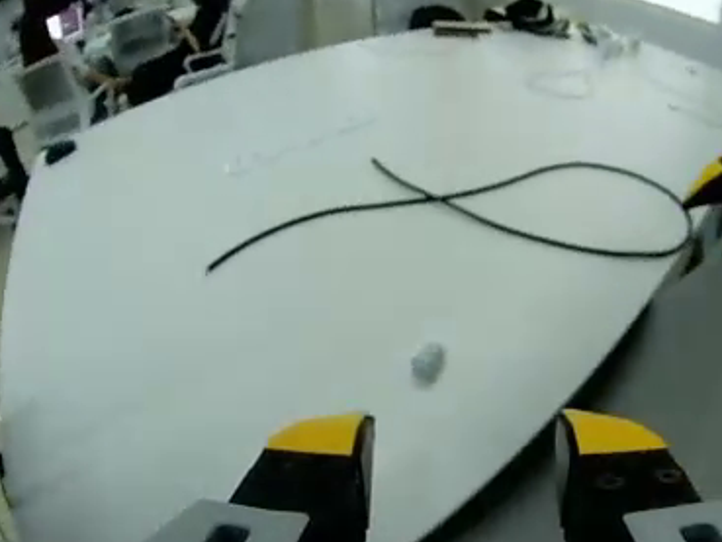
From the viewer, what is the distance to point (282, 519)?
0.065 meters

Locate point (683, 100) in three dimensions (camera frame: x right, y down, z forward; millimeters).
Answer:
(875, -471, 821)

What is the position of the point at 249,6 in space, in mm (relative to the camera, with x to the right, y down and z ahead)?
(-530, -1052, 1436)

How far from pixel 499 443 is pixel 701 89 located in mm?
1381

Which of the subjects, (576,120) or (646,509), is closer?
(646,509)

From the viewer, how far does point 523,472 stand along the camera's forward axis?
282 millimetres

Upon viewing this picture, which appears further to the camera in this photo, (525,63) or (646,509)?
(525,63)

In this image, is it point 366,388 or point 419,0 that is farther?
point 419,0

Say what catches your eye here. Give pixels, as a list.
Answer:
- small grey cable gland [431, 362]

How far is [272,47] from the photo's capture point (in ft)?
4.344

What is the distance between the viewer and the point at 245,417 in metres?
0.341

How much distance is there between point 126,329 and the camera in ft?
1.381

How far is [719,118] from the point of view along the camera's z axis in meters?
0.742

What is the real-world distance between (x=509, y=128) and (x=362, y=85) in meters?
0.382

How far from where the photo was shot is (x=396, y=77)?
3.046 feet

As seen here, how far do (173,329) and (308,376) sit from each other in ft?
0.551

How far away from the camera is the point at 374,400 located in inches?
13.57

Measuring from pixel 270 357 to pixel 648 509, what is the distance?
0.361 metres
